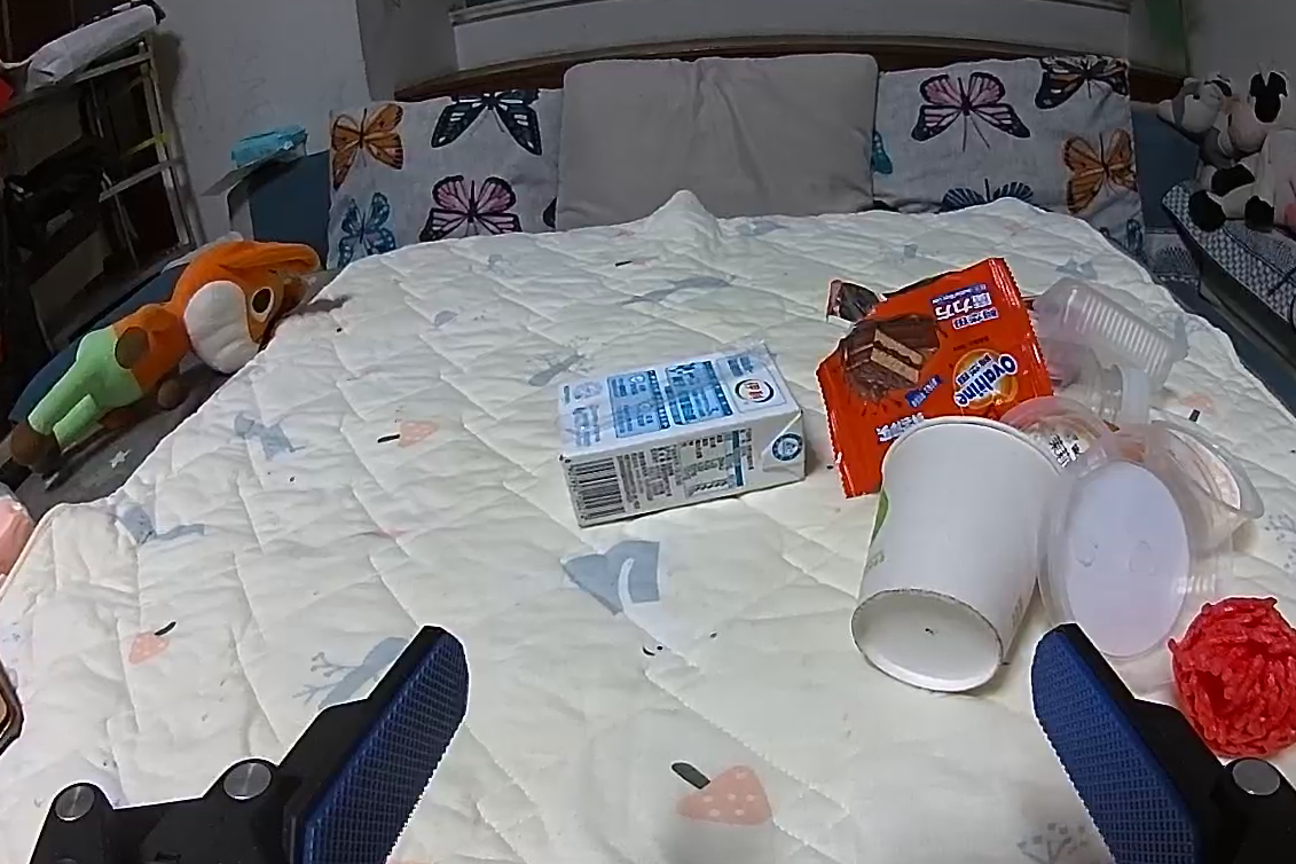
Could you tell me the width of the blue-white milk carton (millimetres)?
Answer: roughly 71 mm
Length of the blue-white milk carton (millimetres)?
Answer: Somewhere around 105 mm.
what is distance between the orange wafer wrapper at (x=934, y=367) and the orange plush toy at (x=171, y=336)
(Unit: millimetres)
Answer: I'd say 575 mm.
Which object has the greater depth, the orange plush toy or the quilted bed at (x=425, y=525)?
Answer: My answer is the orange plush toy.
